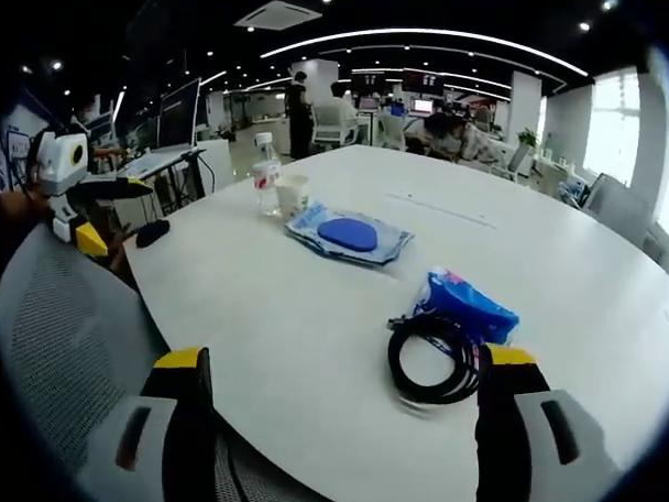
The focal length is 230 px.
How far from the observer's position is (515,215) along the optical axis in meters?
0.509

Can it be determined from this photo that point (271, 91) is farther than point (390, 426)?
Yes

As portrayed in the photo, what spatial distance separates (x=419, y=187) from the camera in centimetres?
63.6

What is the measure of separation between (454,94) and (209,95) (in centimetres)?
632.9

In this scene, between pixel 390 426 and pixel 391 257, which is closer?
pixel 390 426

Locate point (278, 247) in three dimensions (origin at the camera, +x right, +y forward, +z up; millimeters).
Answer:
(-96, 396, 7)

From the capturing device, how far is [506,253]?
365mm

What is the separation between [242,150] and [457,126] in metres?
4.604

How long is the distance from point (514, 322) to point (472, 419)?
0.117 meters

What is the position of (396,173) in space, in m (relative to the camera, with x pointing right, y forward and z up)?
(0.212, 0.749, 0.267)

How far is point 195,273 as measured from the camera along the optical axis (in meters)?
0.337

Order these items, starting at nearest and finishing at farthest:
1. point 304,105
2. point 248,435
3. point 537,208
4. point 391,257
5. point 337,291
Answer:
1. point 248,435
2. point 337,291
3. point 391,257
4. point 537,208
5. point 304,105

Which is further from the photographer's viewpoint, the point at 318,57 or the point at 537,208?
the point at 318,57

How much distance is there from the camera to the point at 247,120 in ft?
16.610

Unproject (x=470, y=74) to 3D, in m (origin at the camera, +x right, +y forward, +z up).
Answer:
(3.355, 3.795, 4.442)

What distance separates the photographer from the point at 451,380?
0.611 ft

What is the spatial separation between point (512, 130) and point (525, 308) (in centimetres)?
564.7

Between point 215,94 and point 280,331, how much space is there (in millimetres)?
6746

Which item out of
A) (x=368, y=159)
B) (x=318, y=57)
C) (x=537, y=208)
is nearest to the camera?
(x=537, y=208)

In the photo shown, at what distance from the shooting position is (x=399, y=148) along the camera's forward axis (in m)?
2.372

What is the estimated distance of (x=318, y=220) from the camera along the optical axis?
44.5 cm

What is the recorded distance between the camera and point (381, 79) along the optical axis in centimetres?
282.2

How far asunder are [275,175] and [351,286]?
0.285 meters
